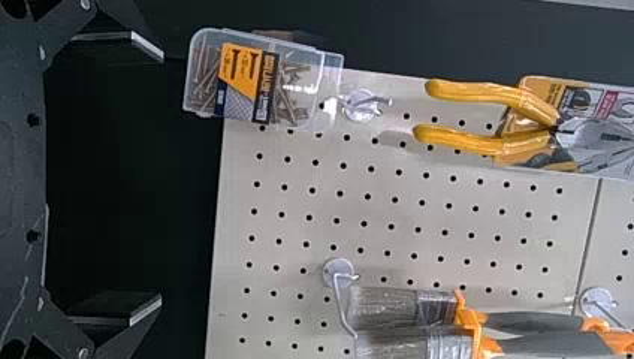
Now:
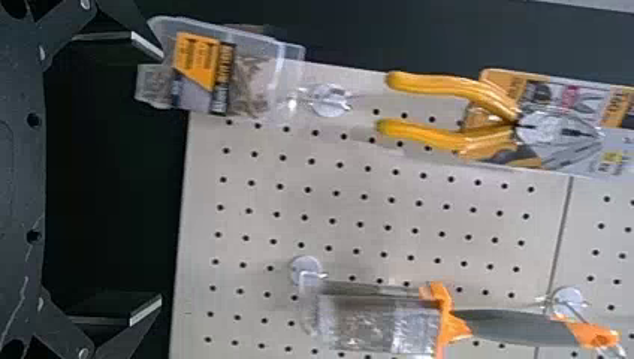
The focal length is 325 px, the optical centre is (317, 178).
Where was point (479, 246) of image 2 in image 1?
[508, 246]
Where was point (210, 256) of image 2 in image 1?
[243, 259]
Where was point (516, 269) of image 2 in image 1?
[545, 270]
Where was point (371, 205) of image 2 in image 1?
[402, 208]
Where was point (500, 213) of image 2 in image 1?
[528, 214]
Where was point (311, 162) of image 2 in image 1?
[343, 166]
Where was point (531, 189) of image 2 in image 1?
[560, 190]
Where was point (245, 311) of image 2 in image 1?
[279, 313]
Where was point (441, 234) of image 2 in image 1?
[471, 235]
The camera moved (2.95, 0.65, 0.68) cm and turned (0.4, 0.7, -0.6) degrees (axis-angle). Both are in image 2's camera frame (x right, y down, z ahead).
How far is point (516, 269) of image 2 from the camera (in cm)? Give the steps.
Match in image 1: (545, 270)
Lens distortion: small
Without the rotation = (545, 270) rotated by (-0.4, -0.7, 0.6) degrees = (539, 274)
Disparity in x = 539 − 516 = 23 px
Pixels from centre = 539 − 317 = 222 px
Depth = (focal length × move right − pixels from centre × move ahead) ÷ disparity = (325 × 2.95 − 222 × 0.68) ÷ 23 = (958.75 − 150.96) ÷ 23 = 807.79 ÷ 23 = 35.1 cm
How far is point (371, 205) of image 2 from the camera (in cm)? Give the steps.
Match in image 1: (402, 208)
Lens distortion: small
Without the rotation = (402, 208) rotated by (-0.4, -0.7, 0.6) degrees = (397, 211)
Disparity in x = 397 − 371 = 26 px
Pixels from centre = 397 − 317 = 80 px
Depth = (focal length × move right − pixels from centre × move ahead) ÷ disparity = (325 × 2.95 − 80 × 0.68) ÷ 26 = (958.75 − 54.4) ÷ 26 = 904.35 ÷ 26 = 34.8 cm
